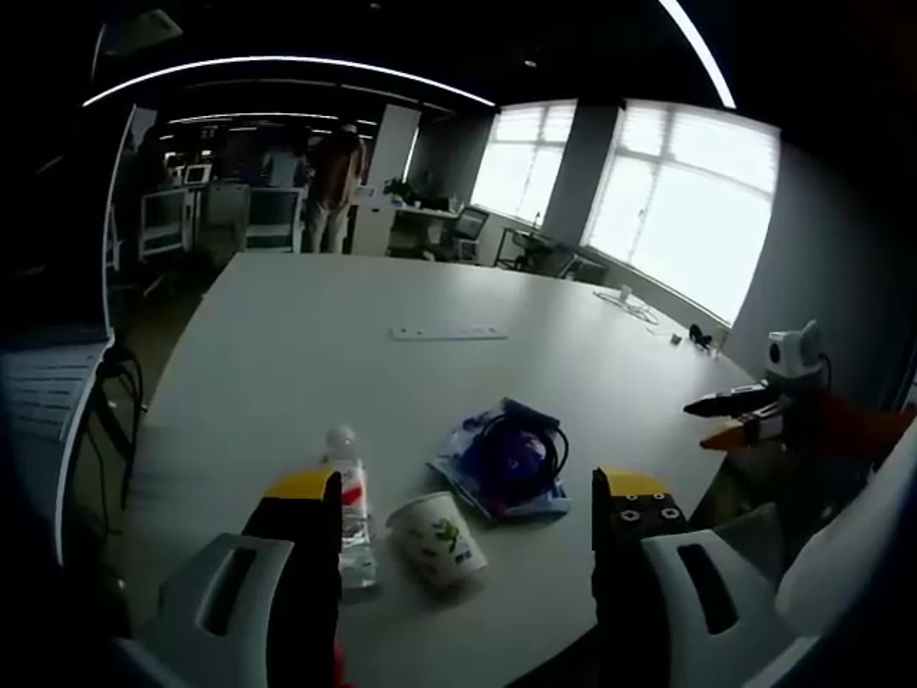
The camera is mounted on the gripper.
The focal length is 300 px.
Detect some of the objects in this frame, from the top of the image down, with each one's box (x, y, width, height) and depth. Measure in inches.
1. green potted plant: [383, 178, 34, 27]; 131.0 in
2. office chair: [423, 206, 66, 58]; 120.9 in
3. office chair: [560, 254, 48, 31]; 97.2 in
4. white cable: [593, 291, 66, 34]; 61.0 in
5. white power strip: [390, 325, 119, 16]; 24.0 in
6. blue plastic package: [428, 398, 142, 122]; 13.8 in
7. black cable: [474, 414, 95, 91]; 14.2 in
8. clear plastic bottle: [325, 426, 52, 163]; 7.9 in
9. white paper cup: [387, 492, 100, 97]; 8.4 in

